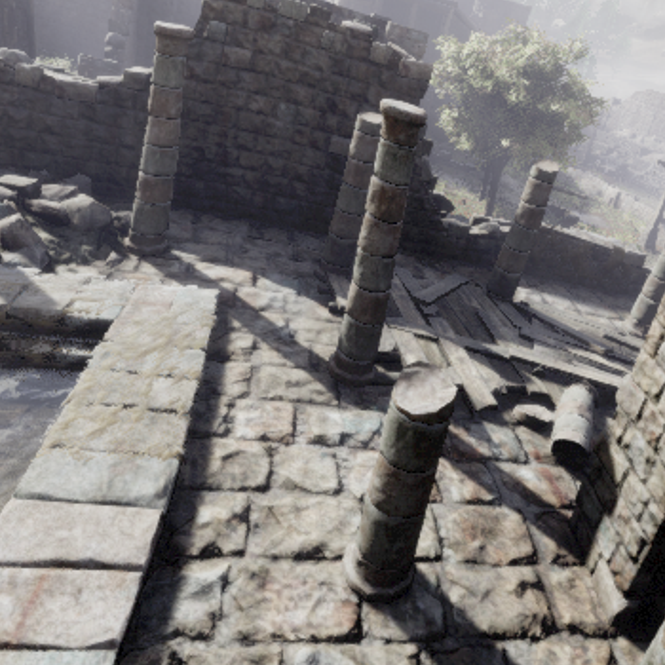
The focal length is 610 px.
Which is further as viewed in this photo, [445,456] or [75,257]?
[75,257]

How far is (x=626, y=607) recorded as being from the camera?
600 cm

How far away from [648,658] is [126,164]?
44.8ft

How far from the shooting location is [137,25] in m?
26.1

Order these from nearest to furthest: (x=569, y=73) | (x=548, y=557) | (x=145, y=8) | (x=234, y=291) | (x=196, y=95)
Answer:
(x=548, y=557) → (x=234, y=291) → (x=196, y=95) → (x=569, y=73) → (x=145, y=8)

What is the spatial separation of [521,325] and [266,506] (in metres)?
6.79

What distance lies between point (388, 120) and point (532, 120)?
1959 centimetres

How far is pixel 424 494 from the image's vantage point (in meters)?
5.59

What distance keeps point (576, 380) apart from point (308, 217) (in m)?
7.31

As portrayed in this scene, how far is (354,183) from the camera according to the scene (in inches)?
439

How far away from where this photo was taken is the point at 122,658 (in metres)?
5.26

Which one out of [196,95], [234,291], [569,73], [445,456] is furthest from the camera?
[569,73]

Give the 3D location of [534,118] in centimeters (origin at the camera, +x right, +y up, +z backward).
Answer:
(826, 874, -2304)

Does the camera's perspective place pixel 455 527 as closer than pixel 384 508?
No

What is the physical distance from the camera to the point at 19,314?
8.84m

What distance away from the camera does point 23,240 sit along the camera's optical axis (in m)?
10.5

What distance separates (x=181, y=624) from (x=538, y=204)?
30.7 ft

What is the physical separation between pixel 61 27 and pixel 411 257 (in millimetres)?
29240

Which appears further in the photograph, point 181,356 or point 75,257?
point 75,257

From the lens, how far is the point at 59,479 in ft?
20.4

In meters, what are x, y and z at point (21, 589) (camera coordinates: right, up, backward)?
(-2.23, -1.87, -5.27)

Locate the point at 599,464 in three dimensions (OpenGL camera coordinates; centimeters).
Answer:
(303, -148, -664)

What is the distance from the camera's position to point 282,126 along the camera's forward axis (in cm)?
1325
